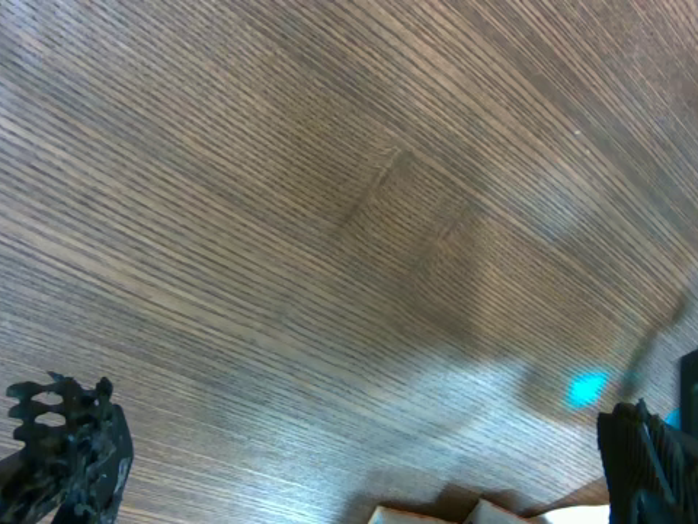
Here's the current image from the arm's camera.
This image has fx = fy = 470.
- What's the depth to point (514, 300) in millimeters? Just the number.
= 211
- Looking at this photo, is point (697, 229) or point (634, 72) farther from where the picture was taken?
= point (697, 229)
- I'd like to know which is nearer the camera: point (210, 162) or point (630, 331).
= point (210, 162)
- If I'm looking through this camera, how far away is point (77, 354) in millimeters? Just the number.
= 169
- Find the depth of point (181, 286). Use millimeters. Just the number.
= 170
